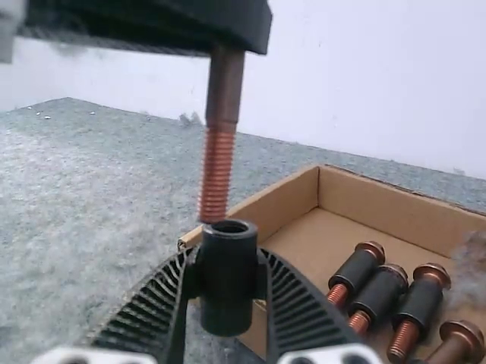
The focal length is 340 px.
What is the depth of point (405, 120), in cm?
39.7
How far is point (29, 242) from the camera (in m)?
0.250
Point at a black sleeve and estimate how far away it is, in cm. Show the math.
Position in the image: (226, 282)
Endpoints: (200, 277), (257, 277)
Size in the image = 257 − 200 = 57 px
Actual size ≈ 2.0 cm
Depth = focal length × actual size ÷ size in the image = 340 × 2.0 ÷ 57 = 11.9 cm
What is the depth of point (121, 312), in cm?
8.9
